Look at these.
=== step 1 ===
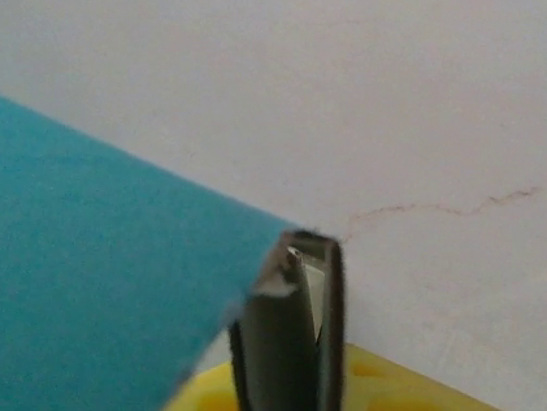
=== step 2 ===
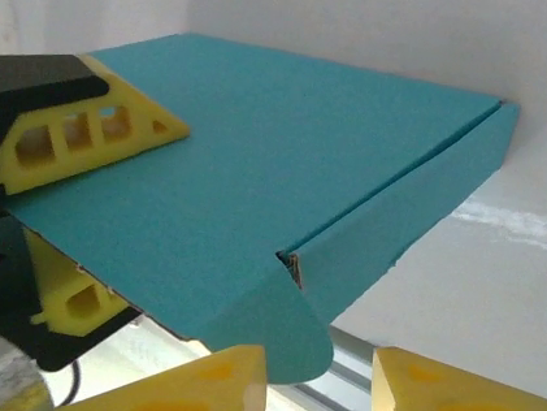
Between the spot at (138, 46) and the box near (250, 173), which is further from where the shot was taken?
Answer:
The spot at (138, 46)
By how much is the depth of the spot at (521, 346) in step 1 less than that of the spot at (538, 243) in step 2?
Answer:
45mm
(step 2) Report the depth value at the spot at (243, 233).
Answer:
123mm
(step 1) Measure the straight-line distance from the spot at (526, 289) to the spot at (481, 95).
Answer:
70mm
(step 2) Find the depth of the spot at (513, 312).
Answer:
213mm
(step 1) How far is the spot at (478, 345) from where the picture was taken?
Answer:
153mm
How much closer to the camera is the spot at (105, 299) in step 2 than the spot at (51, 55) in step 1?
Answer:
35mm
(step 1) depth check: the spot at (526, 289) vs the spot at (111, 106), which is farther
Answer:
The spot at (111, 106)
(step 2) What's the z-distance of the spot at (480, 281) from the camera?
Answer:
219mm
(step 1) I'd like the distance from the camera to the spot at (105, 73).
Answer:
193mm
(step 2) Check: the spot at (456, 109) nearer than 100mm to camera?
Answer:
Nope
